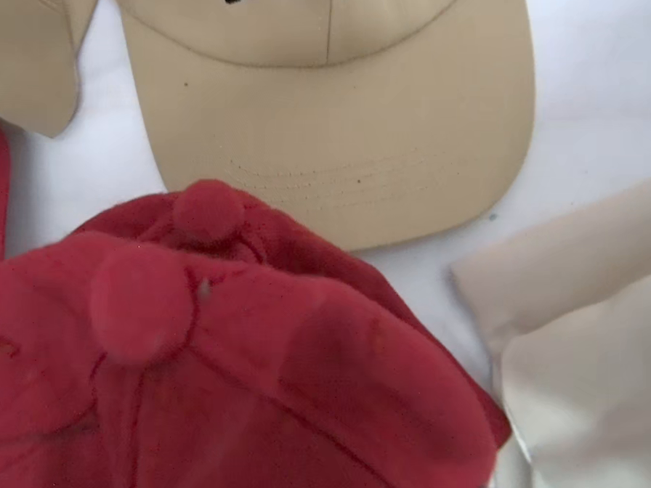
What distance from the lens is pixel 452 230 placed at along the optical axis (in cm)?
21.4

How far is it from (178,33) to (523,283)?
16.5 cm

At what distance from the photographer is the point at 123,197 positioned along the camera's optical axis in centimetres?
20.9

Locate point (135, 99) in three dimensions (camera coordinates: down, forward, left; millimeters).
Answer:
(-63, 217, 90)

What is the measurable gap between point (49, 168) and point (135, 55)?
2.52 inches

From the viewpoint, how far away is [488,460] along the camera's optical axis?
0.340 feet

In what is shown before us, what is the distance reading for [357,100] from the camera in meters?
0.206

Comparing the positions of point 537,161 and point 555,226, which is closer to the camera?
point 555,226

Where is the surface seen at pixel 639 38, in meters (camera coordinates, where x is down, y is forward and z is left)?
(-0.080, 0.235, -0.127)

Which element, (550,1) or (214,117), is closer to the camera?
(214,117)

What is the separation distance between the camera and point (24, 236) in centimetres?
20.4

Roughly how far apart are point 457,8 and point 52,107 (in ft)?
0.578

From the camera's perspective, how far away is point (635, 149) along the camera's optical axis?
227mm

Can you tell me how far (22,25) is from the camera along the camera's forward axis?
0.177m

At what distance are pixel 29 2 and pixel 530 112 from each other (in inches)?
8.21

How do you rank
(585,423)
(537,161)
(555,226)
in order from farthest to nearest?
(537,161) → (555,226) → (585,423)

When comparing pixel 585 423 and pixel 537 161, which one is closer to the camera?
pixel 585 423

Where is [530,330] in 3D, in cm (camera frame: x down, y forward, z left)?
(2.9, 19.3, -7.0)

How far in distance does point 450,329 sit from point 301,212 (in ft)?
0.242

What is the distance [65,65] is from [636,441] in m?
0.242

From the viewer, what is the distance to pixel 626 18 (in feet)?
0.776

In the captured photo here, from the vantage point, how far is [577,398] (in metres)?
0.172

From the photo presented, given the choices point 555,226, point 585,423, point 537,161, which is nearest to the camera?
point 585,423
